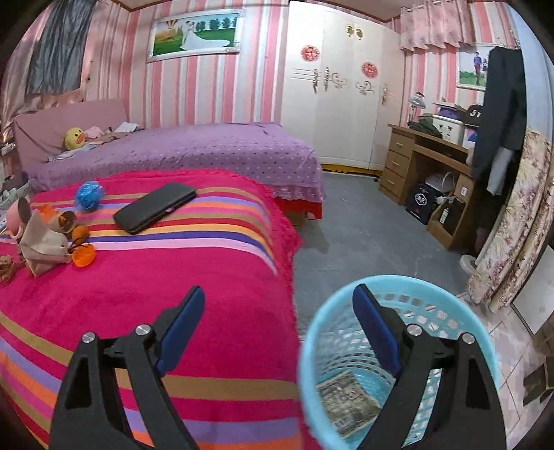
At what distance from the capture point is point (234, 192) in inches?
15.65

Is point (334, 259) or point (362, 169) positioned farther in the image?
point (362, 169)

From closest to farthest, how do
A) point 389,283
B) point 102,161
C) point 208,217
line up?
point 389,283, point 208,217, point 102,161

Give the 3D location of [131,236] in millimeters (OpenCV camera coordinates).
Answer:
(-218, 14, 263)

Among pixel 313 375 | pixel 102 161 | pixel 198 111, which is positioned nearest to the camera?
pixel 313 375

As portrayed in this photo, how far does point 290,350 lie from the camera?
7.22 inches

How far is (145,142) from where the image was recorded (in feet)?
4.01

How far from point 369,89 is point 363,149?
0.80m

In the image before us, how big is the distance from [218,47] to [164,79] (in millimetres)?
858

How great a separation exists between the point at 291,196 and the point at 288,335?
92.2 cm

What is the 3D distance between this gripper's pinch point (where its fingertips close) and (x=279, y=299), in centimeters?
12.9

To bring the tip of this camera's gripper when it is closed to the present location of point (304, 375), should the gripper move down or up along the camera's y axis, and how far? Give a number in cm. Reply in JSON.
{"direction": "down", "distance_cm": 7.8}

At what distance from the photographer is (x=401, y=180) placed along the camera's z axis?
1760 millimetres

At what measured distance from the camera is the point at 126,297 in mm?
174

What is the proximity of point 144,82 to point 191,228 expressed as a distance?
323.1 centimetres

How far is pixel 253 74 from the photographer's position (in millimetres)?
2310

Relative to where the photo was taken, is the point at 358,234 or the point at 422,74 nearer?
the point at 358,234

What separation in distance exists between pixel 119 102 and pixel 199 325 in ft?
11.22

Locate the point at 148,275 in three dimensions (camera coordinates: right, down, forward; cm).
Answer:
(-14.6, 5.5, 20.6)

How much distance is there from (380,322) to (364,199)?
1.94 meters

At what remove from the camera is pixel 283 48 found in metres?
2.13

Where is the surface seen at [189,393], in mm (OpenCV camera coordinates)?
(-65, 121, 110)

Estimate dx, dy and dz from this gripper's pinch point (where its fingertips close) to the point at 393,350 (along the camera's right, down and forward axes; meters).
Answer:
(0.042, 0.009, -0.068)

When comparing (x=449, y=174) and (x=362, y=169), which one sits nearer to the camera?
(x=449, y=174)

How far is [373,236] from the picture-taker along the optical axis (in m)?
1.30

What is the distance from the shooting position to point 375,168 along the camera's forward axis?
8.359 feet

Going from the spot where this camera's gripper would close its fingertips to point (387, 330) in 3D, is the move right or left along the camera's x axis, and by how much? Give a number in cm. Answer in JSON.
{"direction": "right", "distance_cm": 4.3}
